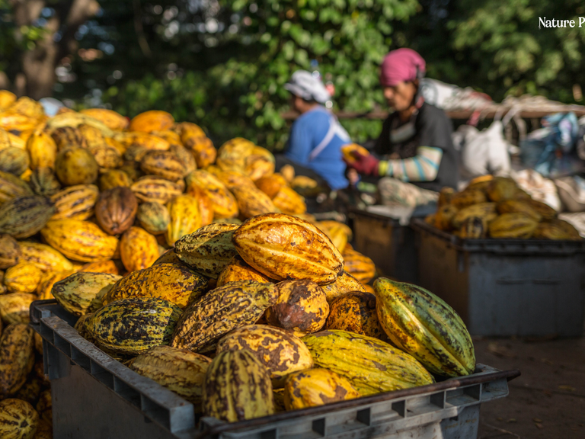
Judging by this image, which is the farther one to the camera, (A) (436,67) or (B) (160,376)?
(A) (436,67)

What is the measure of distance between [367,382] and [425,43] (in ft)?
34.0

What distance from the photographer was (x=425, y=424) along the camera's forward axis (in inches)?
56.5

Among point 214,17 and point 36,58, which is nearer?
point 36,58

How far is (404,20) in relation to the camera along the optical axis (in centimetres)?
951

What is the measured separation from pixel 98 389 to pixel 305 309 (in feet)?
2.49

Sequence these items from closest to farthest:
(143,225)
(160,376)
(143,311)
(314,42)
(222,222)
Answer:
1. (160,376)
2. (143,311)
3. (222,222)
4. (143,225)
5. (314,42)

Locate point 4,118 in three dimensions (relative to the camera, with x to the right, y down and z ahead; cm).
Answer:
(-229, -80, 374)

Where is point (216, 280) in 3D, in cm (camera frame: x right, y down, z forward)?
(-32, 26, 204)

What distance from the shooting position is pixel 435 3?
11.1 m

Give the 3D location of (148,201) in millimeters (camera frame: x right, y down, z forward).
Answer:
(-892, -111, 2989)

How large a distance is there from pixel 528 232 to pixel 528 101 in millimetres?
5124

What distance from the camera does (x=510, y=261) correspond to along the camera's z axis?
3721mm

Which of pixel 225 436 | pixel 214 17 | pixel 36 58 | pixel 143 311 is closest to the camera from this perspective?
pixel 225 436

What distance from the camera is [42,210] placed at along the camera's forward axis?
108 inches

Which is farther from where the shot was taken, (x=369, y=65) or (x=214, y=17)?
(x=214, y=17)

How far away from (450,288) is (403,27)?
8.61m

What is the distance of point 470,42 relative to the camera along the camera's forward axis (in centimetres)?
940

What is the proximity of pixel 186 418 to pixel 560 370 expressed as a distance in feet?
9.14

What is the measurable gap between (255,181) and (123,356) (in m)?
2.42

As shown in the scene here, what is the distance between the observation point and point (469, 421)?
1.55m

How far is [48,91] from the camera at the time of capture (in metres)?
10.7

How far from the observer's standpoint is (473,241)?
3.67 m
